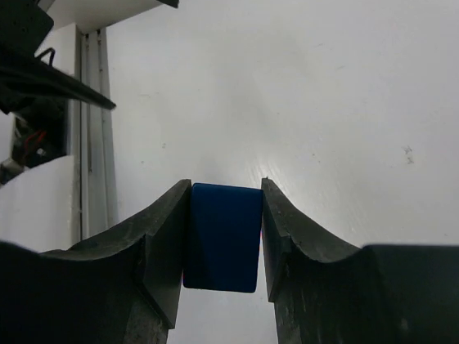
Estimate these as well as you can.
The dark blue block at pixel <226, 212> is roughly 2.8 centimeters across.
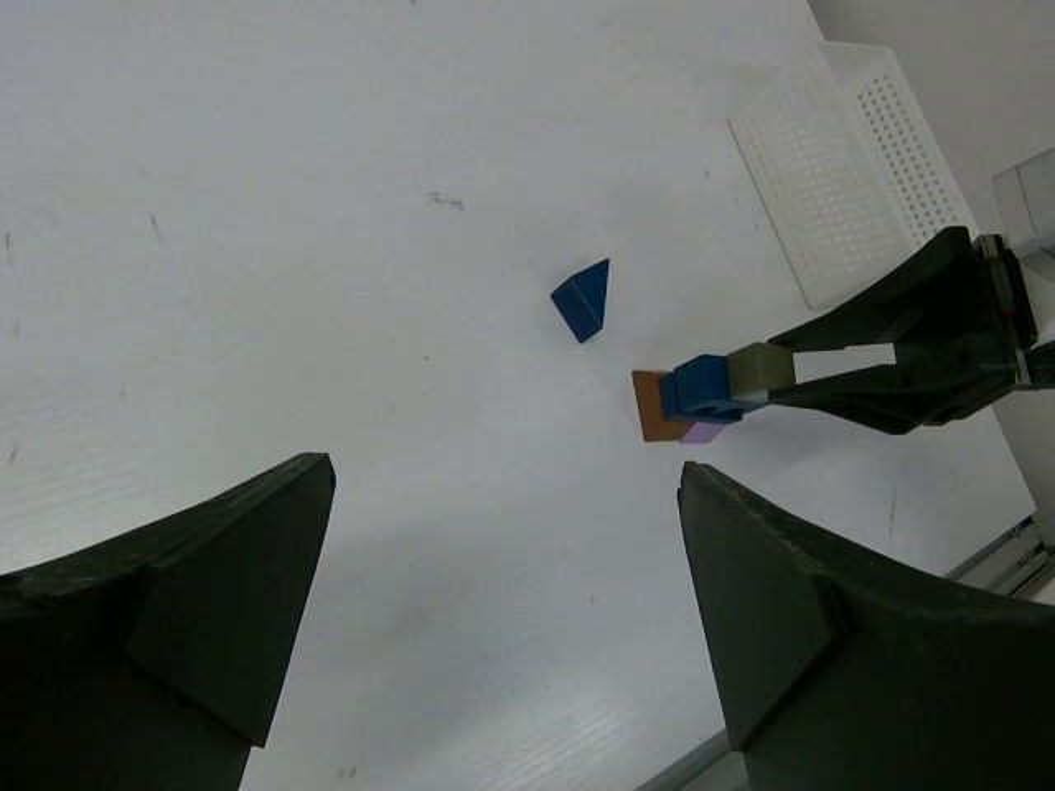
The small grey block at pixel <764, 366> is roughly 3.7 centimeters across.
